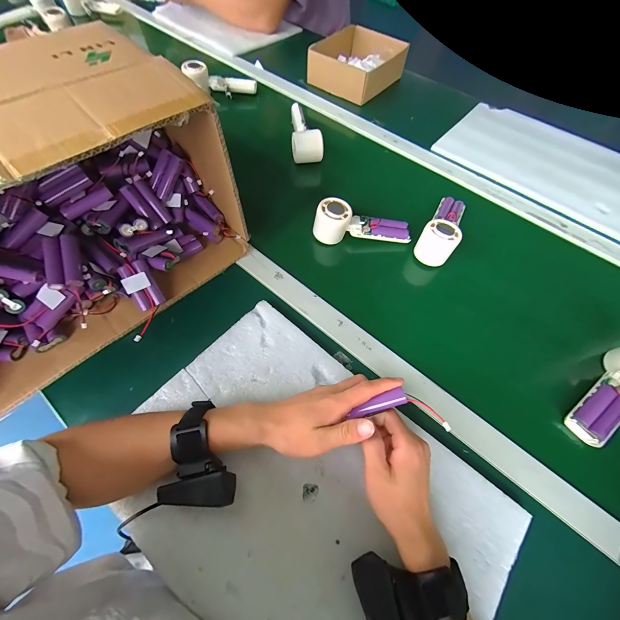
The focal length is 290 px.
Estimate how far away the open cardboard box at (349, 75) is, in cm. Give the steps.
Edge pixels: (308, 46), (399, 78)
Physical span ≈ 24.8 cm
Span in pixels = √((399 - 308)² + (78 - 46)²) = 96 px
Depth = focal length · physical span / span in pixels = 290 · 24.8 / 96 = 74.9 cm
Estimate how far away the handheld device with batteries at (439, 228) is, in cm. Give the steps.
Edge pixels: (462, 201), (423, 264)
Physical span ≈ 12.7 cm
Span in pixels = √((462 - 423)² + (264 - 201)²) = 74 px
Depth = focal length · physical span / span in pixels = 290 · 12.7 / 74 = 49.8 cm
